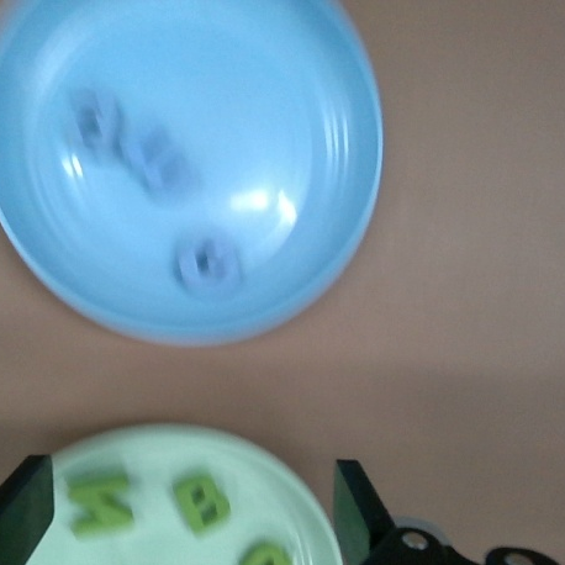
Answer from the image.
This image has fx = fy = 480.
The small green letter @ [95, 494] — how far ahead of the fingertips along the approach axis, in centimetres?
Around 6.9 cm
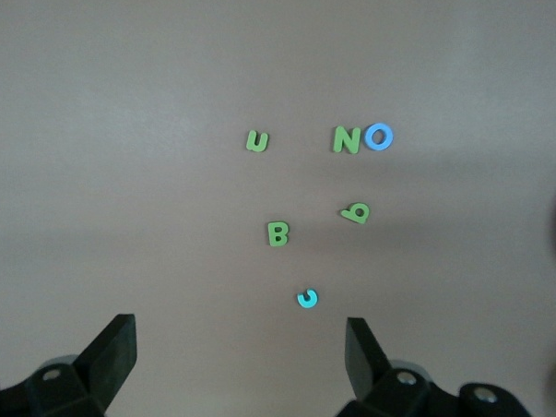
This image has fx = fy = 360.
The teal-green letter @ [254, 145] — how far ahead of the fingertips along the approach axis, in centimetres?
Around 29.2 cm
